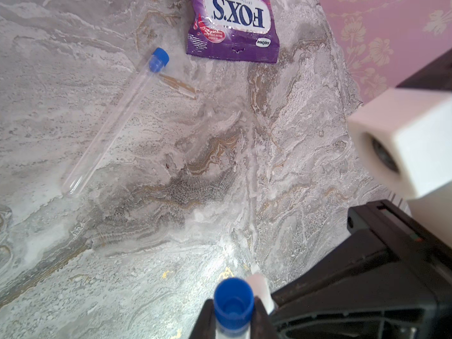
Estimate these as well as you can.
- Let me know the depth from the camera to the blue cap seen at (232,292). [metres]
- It's roughly 0.087 m from the lens.
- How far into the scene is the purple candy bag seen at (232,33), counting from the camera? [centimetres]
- 25.4 cm, roughly.
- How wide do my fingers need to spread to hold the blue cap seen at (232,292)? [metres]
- 0.016 m, roughly.
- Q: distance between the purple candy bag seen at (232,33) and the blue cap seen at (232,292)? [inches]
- Looks like 10.5 in.
